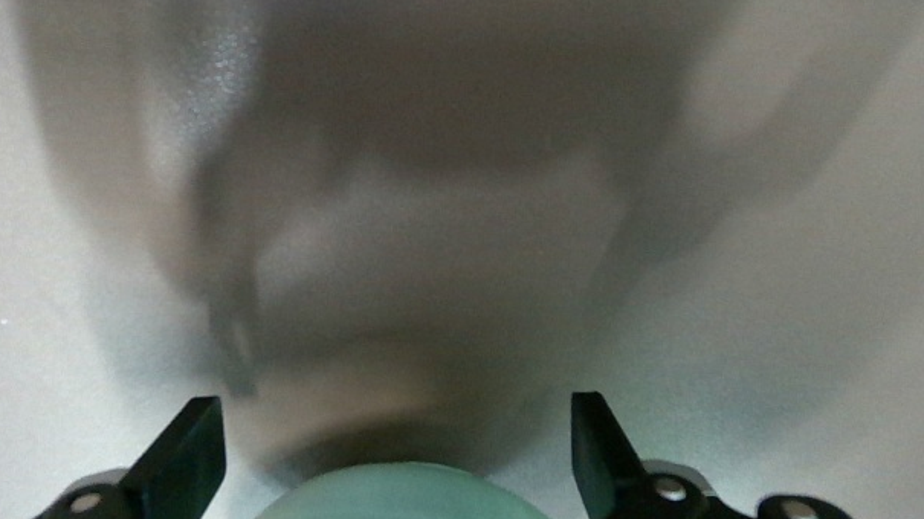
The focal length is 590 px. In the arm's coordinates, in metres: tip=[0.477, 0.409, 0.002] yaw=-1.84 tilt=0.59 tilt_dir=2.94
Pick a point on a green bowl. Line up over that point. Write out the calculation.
Green bowl: pixel (391, 518)
Going straight down, the gripper lands at: (400, 400)
Offset right in the image ≈ -0.002 m
Offset up in the image ≈ -0.004 m
Image right, in the arm's axes = (cos(yaw), sin(yaw)) = (cos(-1.84), sin(-1.84)) = (-0.266, -0.964)
Image up, in the arm's axes = (-sin(yaw), cos(yaw)) = (0.964, -0.266)
Move = offset right · image right + offset up · image up = -0.002 · (-0.266, -0.964) + (-0.004) · (0.964, -0.266) = (-0.003, 0.003) m
Goal = tip + move = (0.477, 0.409) + (-0.003, 0.003) = (0.474, 0.412) m
Length of the move = √((-0.003)² + 0.003²) = 0.004 m
Lined up already (within 0.02 m)? 0.004 < 0.02, so yes
